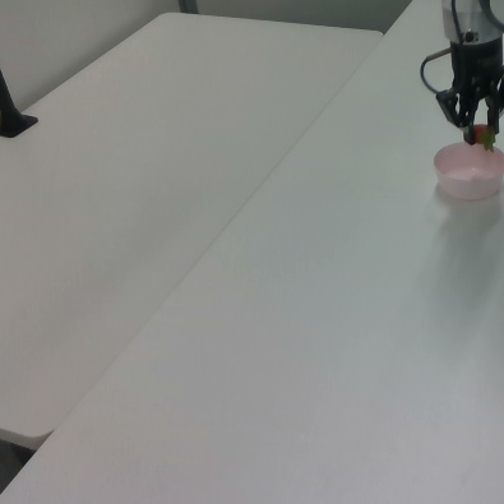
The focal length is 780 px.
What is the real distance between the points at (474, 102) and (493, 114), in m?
0.061
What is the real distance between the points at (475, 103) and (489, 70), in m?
0.063
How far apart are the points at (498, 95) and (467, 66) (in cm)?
8.7
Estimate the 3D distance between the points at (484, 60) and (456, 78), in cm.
5.6
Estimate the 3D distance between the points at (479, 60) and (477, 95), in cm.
6.5
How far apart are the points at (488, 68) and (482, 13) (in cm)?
8.8
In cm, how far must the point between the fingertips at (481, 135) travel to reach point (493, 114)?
4.0
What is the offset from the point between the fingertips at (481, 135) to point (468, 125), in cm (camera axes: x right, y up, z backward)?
-2.5, 1.1, 4.2
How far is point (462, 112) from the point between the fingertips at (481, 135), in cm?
5.8
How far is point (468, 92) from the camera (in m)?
1.134
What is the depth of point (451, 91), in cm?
112.7
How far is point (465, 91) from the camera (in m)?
1.129
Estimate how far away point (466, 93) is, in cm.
113.3
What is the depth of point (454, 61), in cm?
110.9
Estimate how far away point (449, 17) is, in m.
1.057
